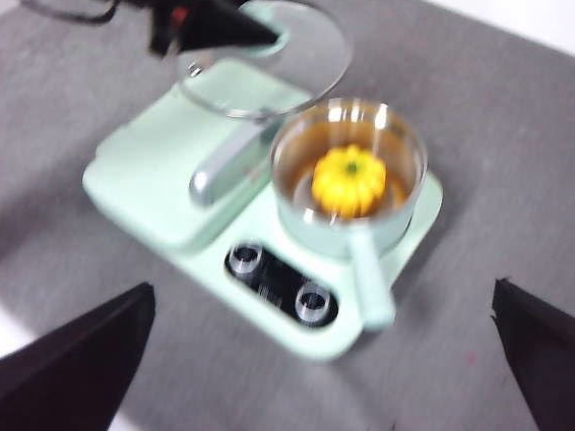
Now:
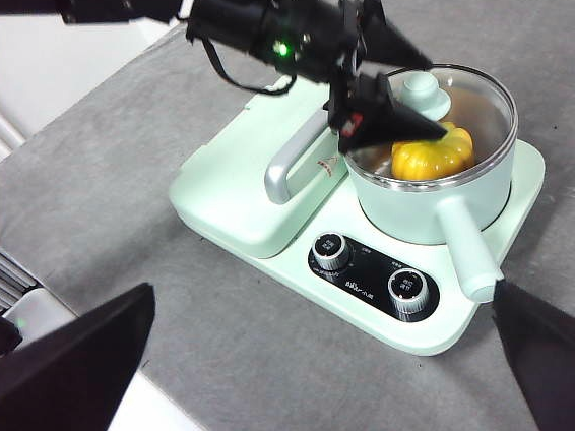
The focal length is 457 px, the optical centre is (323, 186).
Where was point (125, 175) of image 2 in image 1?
[29, 134]
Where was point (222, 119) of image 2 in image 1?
[144, 87]
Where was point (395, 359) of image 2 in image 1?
[293, 356]
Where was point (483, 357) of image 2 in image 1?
[366, 358]
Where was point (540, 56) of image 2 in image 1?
[456, 81]
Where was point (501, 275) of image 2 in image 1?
[392, 311]
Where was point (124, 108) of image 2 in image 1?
[30, 52]
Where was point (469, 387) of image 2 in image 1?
[352, 385]
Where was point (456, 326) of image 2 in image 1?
[348, 339]
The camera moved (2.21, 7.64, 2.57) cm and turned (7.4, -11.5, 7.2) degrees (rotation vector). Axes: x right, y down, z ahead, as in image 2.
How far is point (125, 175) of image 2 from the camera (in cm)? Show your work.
Same point in image 1: (29, 134)
Lens distortion: small
With the camera's turn undone = (29, 134) rotated by (-7.4, 11.5, -7.2) degrees = (145, 224)
Shift in y = 224 - 175 = 49 px
Pixels from centre = 224 - 186 = 38 px
Depth = (focal length × move down - pixels from centre × move ahead) / shift = (457 × 7.64 - 38 × 2.57) / 49 = (3491.48 - 97.66) / 49 = 3393.82 / 49 = 69.3 cm
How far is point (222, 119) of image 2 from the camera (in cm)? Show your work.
Same point in image 1: (144, 87)
Lens distortion: small
With the camera's turn undone = (144, 87) rotated by (-7.4, 11.5, -7.2) degrees = (239, 167)
Shift in y = 167 - 119 = 48 px
Pixels from centre = 167 - 186 = -19 px
Depth = (focal length × move down - pixels from centre × move ahead) / shift = (457 × 7.64 - (-19) × 2.57) / 48 = (3491.48 - (-48.83)) / 48 = 3540.31 / 48 = 73.8 cm
